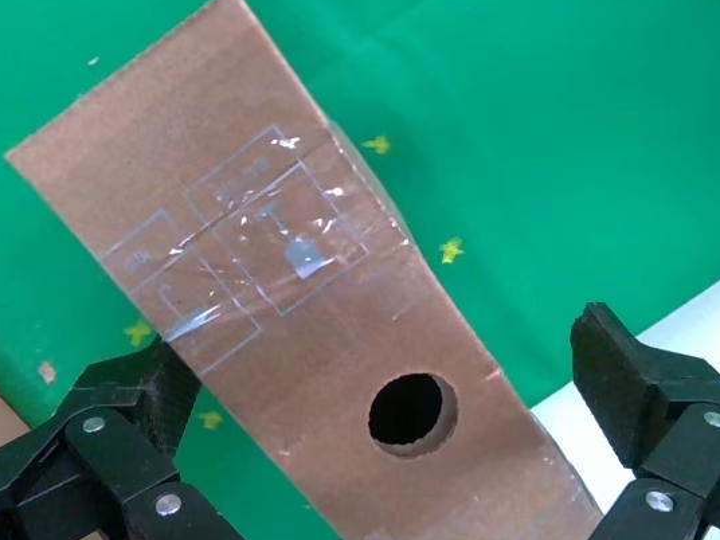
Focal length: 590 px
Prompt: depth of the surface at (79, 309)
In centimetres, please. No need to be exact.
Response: That's 34 cm.

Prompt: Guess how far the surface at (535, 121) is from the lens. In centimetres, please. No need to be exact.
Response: I'd say 36 cm.

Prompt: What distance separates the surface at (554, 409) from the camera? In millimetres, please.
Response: Approximately 436 mm.

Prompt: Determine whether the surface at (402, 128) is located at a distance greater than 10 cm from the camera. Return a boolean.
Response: True

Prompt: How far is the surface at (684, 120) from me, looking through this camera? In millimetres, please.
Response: I'd say 380 mm.

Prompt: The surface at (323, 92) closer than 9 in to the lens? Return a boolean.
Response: False

